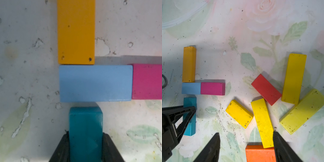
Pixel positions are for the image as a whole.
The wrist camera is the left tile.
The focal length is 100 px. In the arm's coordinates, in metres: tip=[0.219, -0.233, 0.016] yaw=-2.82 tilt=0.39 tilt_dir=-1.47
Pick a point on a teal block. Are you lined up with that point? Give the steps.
Teal block: at (85, 131)
Spot straight below the gripper: (86, 132)
Offset right in the image ~ -0.002 m
Offset up in the image ~ 0.009 m
Image right, in the arm's axes = (cos(yaw), sin(yaw)) = (cos(-2.82), sin(-2.82)) = (-0.949, -0.316)
Image up, in the arm's axes = (-sin(yaw), cos(yaw)) = (0.316, -0.949)
Move = offset right * image right + offset up * image up = -0.002 * (-0.949, -0.316) + 0.009 * (0.316, -0.949) = (0.005, -0.008) m
New position = tip + move = (0.219, -0.233) + (0.005, -0.008) = (0.224, -0.241) m
Length of the move = sqrt(0.005**2 + (-0.008)**2) = 0.009 m
Lined up (within 0.02 m)? 0.009 < 0.02, so yes
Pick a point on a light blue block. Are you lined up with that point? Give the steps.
Light blue block: at (95, 83)
Spot straight below the gripper: (86, 132)
Offset right in the image ~ 0.007 m
Offset up in the image ~ 0.045 m
Image right, in the arm's axes = (cos(yaw), sin(yaw)) = (cos(-2.82), sin(-2.82)) = (-0.949, -0.316)
Image up, in the arm's axes = (-sin(yaw), cos(yaw)) = (0.316, -0.949)
Move = offset right * image right + offset up * image up = 0.007 * (-0.949, -0.316) + 0.045 * (0.316, -0.949) = (0.008, -0.045) m
New position = tip + move = (0.219, -0.233) + (0.008, -0.045) = (0.227, -0.278) m
Length of the move = sqrt(0.008**2 + (-0.045)**2) = 0.046 m
Lined up (within 0.02 m)? 0.046 >= 0.02, so no
